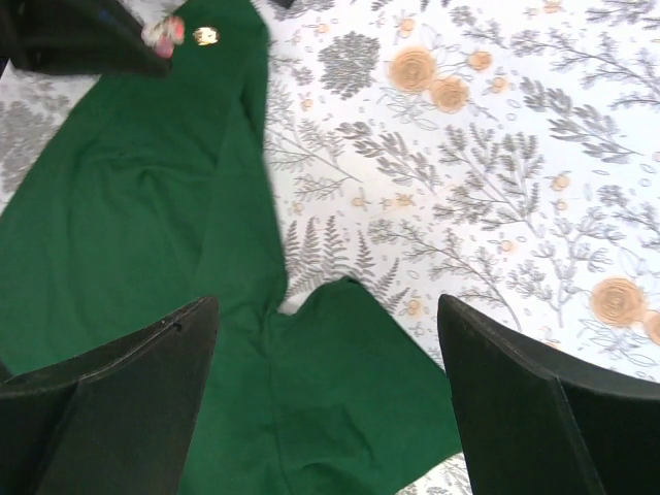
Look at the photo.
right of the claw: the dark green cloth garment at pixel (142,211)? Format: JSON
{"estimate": false}
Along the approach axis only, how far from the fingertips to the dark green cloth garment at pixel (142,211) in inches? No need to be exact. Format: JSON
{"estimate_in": 9}
